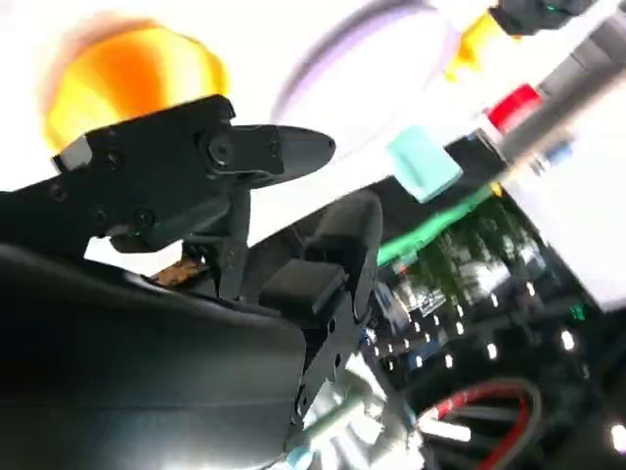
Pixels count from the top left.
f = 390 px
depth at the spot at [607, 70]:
162.6 centimeters
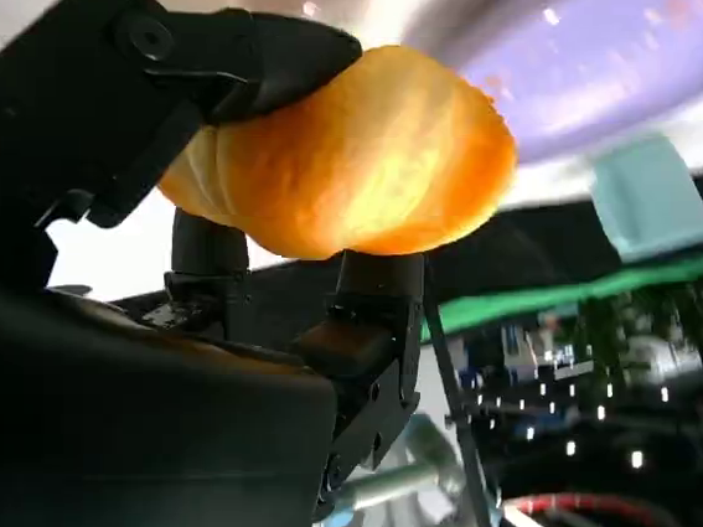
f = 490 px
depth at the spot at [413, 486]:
122.1 centimeters
